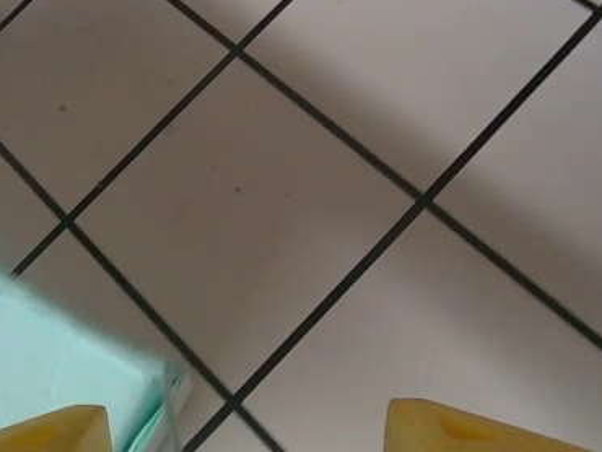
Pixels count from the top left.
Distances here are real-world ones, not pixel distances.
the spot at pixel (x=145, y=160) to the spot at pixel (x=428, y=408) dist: 19.5 cm
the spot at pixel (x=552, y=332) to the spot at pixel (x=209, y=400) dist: 11.9 cm
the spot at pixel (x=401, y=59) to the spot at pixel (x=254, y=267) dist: 10.0 cm
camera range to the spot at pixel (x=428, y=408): 8.8 cm
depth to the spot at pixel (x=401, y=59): 25.7 cm
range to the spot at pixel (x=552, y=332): 22.4 cm
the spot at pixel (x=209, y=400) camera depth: 23.1 cm
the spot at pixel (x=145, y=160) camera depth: 25.8 cm
